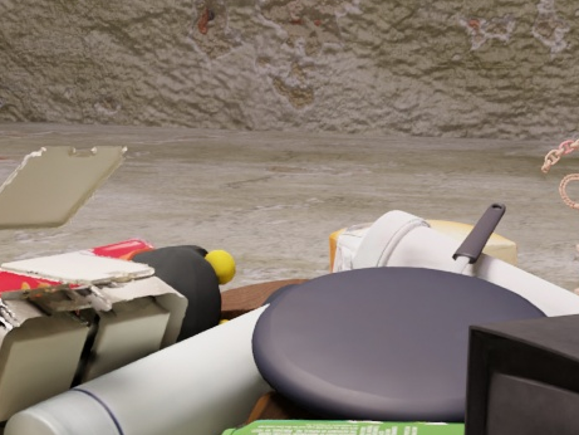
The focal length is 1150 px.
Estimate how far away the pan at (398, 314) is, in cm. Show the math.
Edge pixels: (270, 401), (527, 299)
Real size: about 19.2 cm
Apparent size = sqrt((527 - 270)^2 + (401 - 299)^2) = 277 px
Depth = focal length * real size / apparent size = 1150 * 19.2 / 277 = 79.7 cm
